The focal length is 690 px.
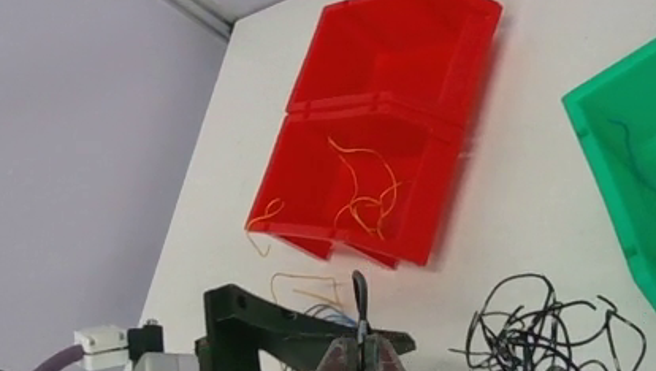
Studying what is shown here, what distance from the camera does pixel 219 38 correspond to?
1.07 meters

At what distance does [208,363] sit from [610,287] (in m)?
0.28

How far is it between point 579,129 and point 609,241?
0.308ft

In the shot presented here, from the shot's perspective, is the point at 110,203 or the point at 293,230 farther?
the point at 110,203

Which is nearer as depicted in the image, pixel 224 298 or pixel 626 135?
pixel 224 298

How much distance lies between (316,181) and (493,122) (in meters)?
0.19

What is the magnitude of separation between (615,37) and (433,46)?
18.9cm

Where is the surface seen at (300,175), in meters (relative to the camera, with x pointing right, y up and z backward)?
(-0.027, 0.009, -0.672)

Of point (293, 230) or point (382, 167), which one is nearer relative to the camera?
point (293, 230)

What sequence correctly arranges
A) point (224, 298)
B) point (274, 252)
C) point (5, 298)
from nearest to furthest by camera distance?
point (224, 298) → point (274, 252) → point (5, 298)

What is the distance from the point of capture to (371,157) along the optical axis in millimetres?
672

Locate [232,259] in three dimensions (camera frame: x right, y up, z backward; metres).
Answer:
(-0.109, -0.085, -0.777)

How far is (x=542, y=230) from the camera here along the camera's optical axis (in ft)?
1.66

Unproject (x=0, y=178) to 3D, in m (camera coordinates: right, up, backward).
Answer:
(-0.393, 0.006, -0.841)

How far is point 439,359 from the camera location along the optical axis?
20.48 inches

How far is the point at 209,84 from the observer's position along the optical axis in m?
1.05

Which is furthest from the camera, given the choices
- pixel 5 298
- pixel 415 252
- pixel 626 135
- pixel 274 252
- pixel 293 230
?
pixel 5 298

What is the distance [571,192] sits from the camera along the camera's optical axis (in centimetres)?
50.4

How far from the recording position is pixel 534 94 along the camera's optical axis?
57.0cm

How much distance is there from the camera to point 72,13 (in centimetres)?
92.7

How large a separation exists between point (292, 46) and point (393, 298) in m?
0.42

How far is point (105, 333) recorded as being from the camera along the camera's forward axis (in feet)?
0.96

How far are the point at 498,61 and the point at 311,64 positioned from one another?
18.2 centimetres
